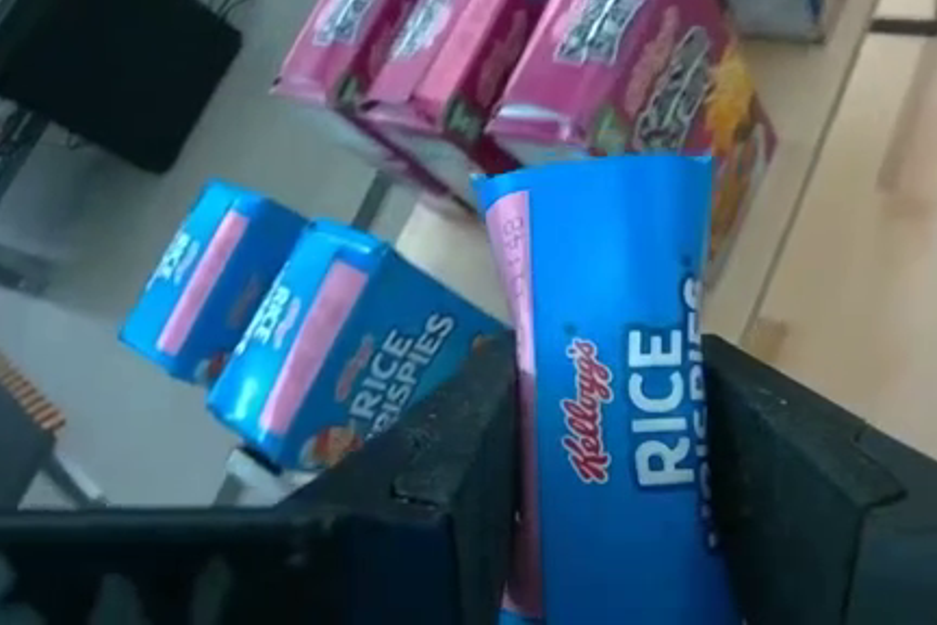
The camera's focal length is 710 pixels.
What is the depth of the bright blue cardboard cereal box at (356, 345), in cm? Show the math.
True size ≈ 7.1 cm
Endpoints: (277, 460), (412, 266)
Apparent size = √((412 − 277)² + (460 − 266)²) = 236 px
Distance = focal length × true size ÷ apparent size = 710 × 7.1 ÷ 236 = 21.4 cm
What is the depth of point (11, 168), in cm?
253.3
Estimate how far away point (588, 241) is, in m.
0.087
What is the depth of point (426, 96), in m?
0.235
